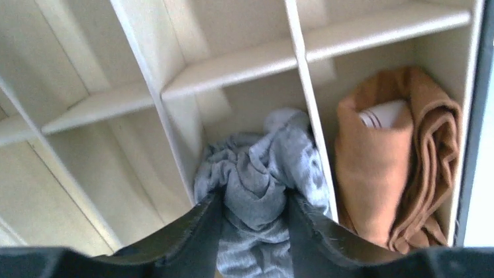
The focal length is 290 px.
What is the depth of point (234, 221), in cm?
13.2
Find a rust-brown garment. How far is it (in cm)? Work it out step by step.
Pixel: (396, 162)
Edge pixels: (336, 154), (456, 163)
Apparent span = √((456 - 336)² + (163 - 154)²) = 120 px
Real span ≈ 5.0 cm
Depth = focal length · real span / apparent span = 290 · 5.0 / 120 = 12.1 cm
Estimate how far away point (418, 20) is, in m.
0.10
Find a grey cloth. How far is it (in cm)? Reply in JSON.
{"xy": [254, 164], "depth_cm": 12.6}
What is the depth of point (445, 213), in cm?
14.0
